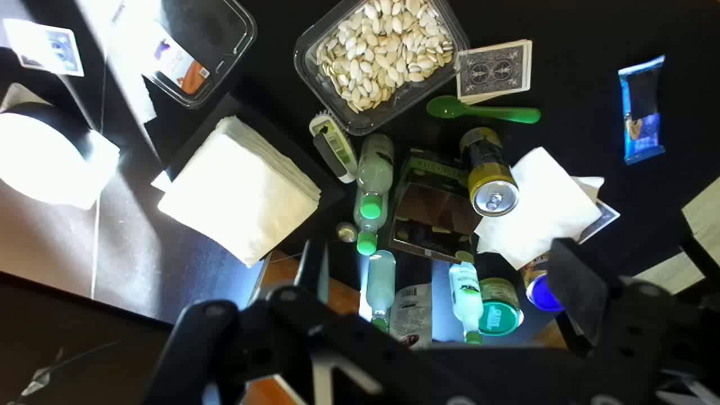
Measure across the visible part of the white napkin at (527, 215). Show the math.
Actual size ≈ 18.1 cm
Opposite edges: (488, 251), (571, 177)
Size in pixels = sqrt((571 - 488)^2 + (251 - 177)^2) = 111 px
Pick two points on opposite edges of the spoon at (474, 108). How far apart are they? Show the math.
Actual size ≈ 15.6 cm
Opposite edges: (426, 105), (540, 113)
Size in pixels = sqrt((540 - 426)^2 + (113 - 105)^2) = 114 px
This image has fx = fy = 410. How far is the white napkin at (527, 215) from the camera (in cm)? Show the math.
Depth = focal length * actual size / size in pixels = 410 * 18.1 / 111 = 66.9 cm
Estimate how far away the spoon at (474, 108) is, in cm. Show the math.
Depth = focal length * actual size / size in pixels = 410 * 15.6 / 114 = 56.1 cm
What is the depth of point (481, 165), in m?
0.52
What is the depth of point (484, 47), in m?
0.52
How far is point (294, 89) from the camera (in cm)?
58.5
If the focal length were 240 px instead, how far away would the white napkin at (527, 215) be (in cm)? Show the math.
Depth = focal length * actual size / size in pixels = 240 * 18.1 / 111 = 39.1 cm
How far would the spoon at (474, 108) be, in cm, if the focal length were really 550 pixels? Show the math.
Depth = focal length * actual size / size in pixels = 550 * 15.6 / 114 = 75.3 cm
